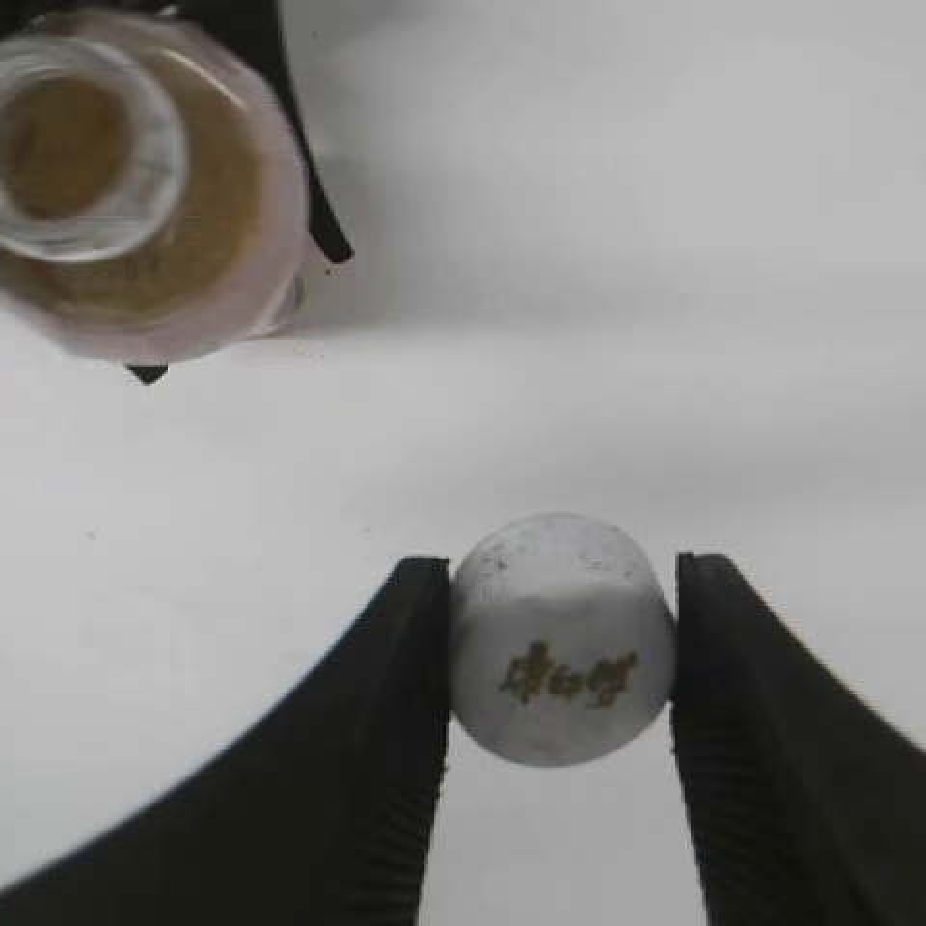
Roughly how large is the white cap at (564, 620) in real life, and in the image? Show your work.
True size ~ 3.0 cm
Edges: (564, 514), (564, 766)
Size in pixels = 766 - 514 = 252 px
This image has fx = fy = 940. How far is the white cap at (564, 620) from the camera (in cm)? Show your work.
Depth = focal length * true size / size in pixels = 940 * 3.0 / 252 = 11.2 cm
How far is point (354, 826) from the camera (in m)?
0.068
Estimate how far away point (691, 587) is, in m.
0.106
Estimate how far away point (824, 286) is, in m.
0.387
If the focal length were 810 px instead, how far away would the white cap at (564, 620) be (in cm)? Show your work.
Depth = focal length * true size / size in pixels = 810 * 3.0 / 252 = 9.6 cm
